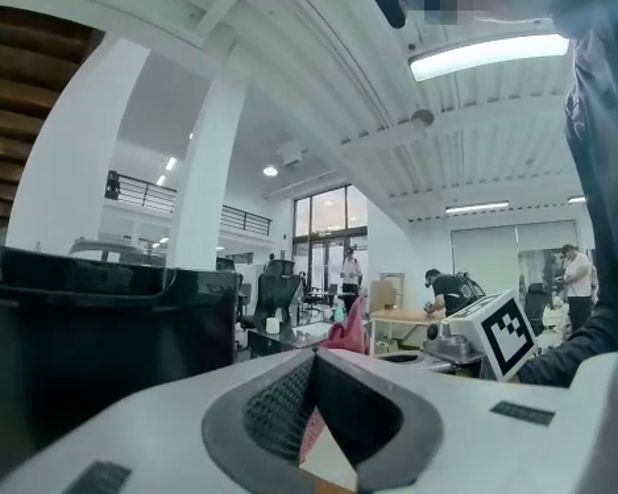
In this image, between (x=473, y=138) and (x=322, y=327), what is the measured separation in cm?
276.3

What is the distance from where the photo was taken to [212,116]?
1.008 m

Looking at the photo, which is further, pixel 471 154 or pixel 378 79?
pixel 471 154

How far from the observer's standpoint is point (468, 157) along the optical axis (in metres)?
2.210

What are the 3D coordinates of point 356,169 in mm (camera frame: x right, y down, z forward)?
(655, -1081, 2626)

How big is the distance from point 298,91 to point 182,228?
165.4cm

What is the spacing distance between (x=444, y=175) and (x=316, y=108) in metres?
2.339

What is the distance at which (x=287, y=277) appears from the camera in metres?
2.048

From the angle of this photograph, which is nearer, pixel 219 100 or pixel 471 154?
pixel 219 100

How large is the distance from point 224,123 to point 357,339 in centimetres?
136.5

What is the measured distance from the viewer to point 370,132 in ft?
6.911

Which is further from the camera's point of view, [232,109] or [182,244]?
[232,109]

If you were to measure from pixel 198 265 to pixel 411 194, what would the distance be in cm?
381.5

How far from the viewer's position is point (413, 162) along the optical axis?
258.2 cm

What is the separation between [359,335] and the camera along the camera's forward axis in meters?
0.184

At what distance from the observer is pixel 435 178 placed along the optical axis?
2.891 meters

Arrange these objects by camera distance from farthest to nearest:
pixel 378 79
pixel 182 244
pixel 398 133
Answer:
pixel 398 133 → pixel 378 79 → pixel 182 244

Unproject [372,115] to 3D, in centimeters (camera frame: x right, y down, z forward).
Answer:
(66.6, -140.4, 184.7)

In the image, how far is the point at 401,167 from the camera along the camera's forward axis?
9.017 ft

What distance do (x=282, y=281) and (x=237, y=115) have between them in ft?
4.970

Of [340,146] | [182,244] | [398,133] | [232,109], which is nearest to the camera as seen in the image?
[182,244]

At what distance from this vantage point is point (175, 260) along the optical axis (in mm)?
846

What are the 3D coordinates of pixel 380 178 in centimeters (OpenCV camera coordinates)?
(117.8, -114.3, 311.7)
